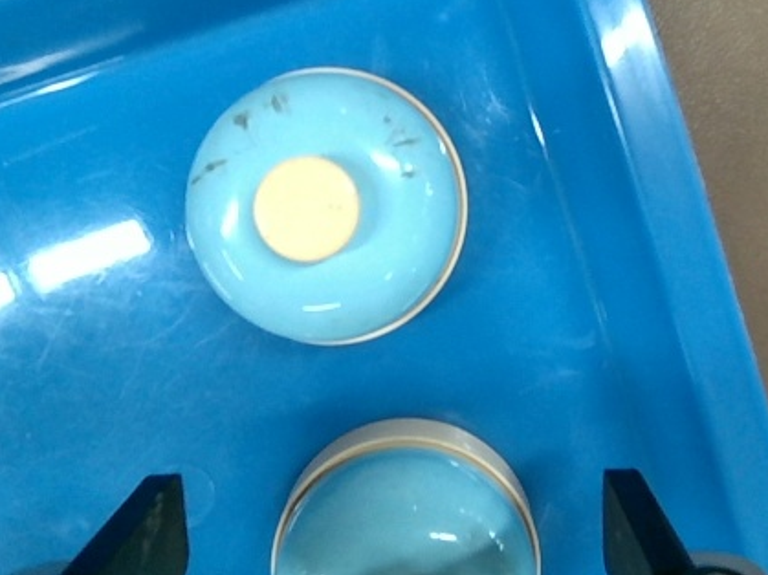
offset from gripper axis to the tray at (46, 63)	0.083 m to the left, 0.098 m up
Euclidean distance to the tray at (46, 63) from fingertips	0.129 m
